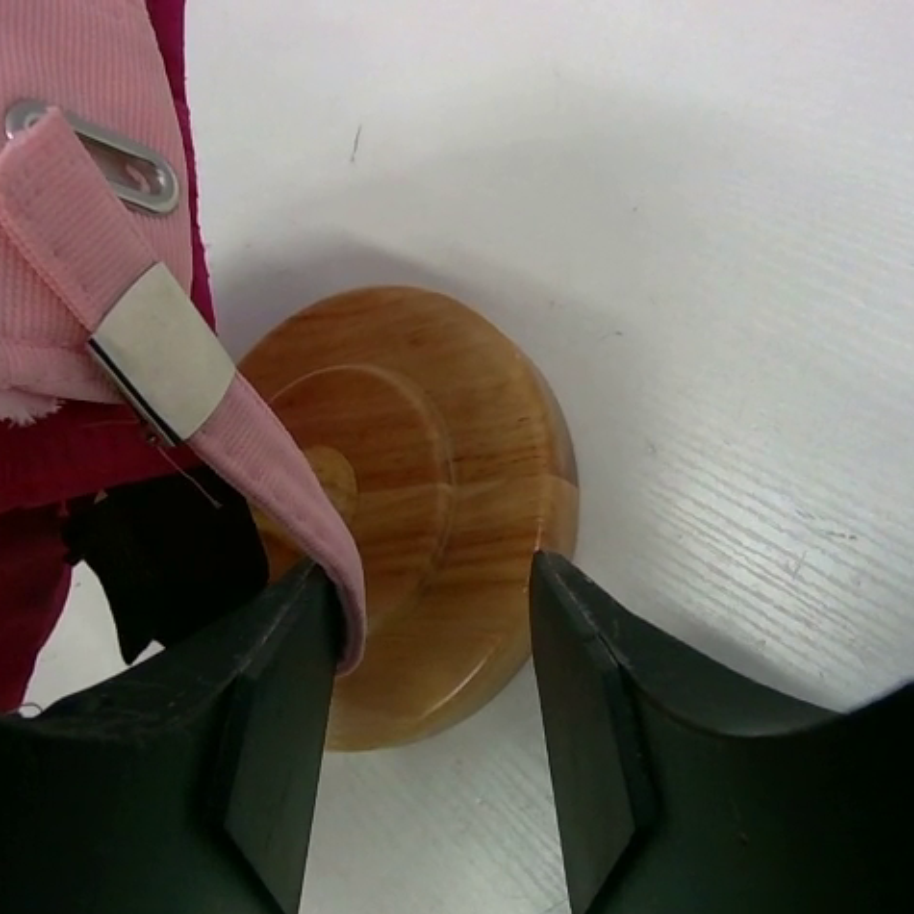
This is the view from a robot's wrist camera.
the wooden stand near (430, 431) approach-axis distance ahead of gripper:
7.4 cm.
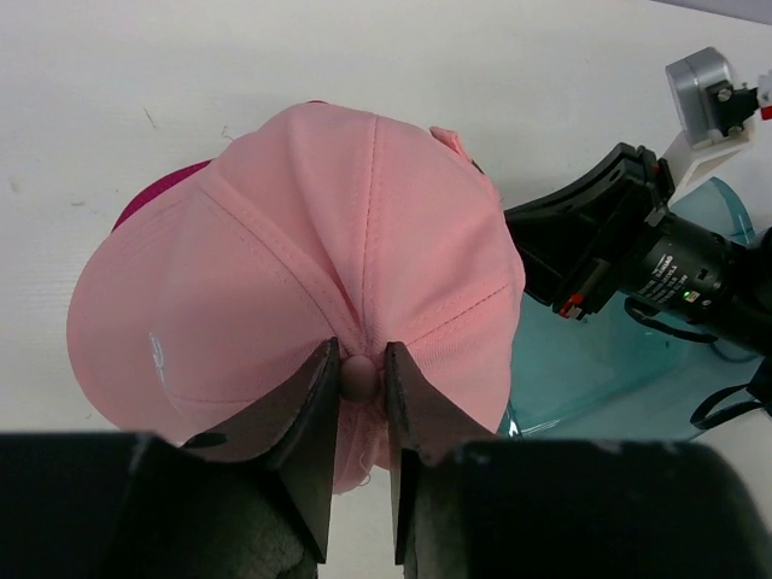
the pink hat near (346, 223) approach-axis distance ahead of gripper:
2.9 cm.
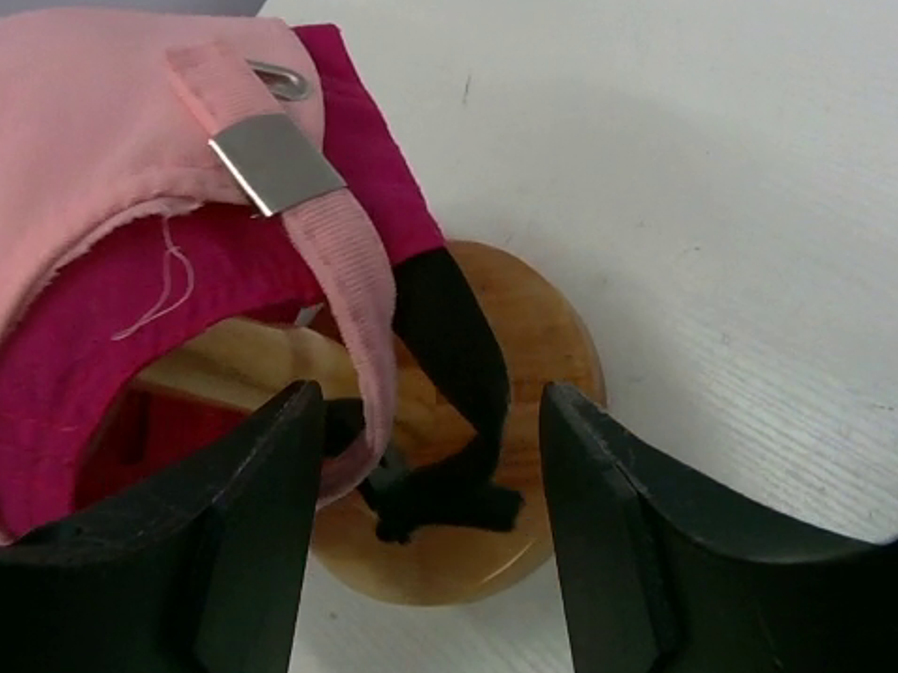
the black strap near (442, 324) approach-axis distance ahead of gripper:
1.1 cm.
